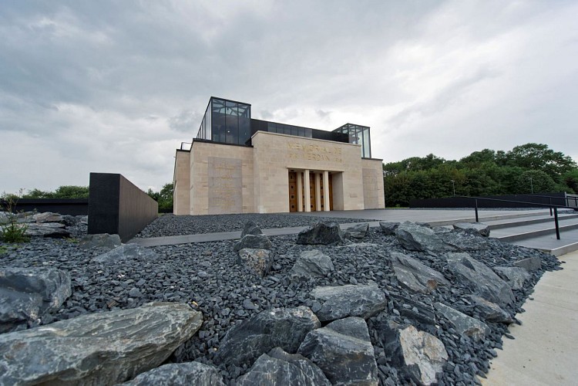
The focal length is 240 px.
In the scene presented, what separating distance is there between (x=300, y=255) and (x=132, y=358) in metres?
2.21

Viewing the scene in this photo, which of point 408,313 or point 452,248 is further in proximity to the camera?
point 452,248

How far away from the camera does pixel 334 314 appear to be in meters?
2.13

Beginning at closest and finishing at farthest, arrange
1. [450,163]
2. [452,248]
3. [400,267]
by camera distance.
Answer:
[400,267]
[452,248]
[450,163]

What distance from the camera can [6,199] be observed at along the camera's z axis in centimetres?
516

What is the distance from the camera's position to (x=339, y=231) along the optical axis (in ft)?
14.6

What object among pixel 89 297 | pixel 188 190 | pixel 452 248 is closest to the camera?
pixel 89 297

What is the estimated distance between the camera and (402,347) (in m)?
1.89

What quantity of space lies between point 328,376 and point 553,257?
5.24 m

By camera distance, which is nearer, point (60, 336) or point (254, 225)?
point (60, 336)

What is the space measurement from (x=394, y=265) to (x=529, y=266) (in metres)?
2.71

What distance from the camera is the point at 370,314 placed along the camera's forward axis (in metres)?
2.21

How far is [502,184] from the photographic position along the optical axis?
3988 centimetres

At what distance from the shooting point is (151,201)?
11.4 metres

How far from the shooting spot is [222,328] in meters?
1.91

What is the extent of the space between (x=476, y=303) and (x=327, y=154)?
62.1 feet

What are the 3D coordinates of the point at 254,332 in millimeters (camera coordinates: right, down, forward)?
(-264, 1070, 1839)

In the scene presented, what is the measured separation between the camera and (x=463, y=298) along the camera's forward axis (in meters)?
2.73

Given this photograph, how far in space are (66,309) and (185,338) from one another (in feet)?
3.07

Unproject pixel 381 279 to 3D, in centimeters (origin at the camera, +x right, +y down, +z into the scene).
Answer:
(111, 103, 286)

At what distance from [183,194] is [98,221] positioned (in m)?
16.0

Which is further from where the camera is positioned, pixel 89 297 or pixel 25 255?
pixel 25 255

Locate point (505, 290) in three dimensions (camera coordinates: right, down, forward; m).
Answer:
(2.70, 1.22, 2.98)
